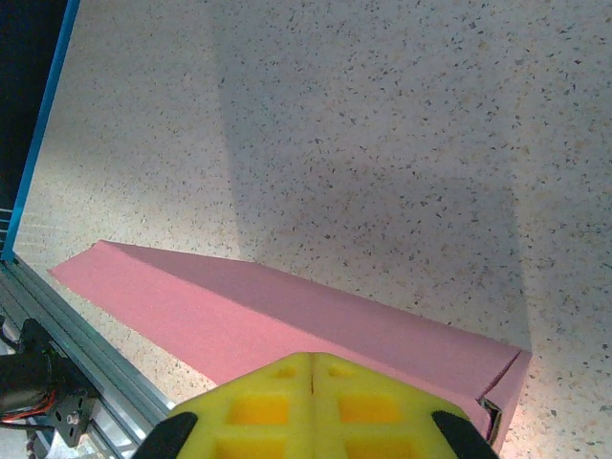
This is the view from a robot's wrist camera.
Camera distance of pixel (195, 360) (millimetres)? 137 mm.
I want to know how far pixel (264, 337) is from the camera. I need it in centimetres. 12.6 cm.
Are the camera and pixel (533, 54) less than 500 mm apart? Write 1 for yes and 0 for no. 1
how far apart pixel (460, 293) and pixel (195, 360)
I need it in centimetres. 15.0 cm.
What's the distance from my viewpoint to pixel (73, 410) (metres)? 0.413 m.
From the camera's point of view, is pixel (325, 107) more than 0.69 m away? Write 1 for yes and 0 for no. 0
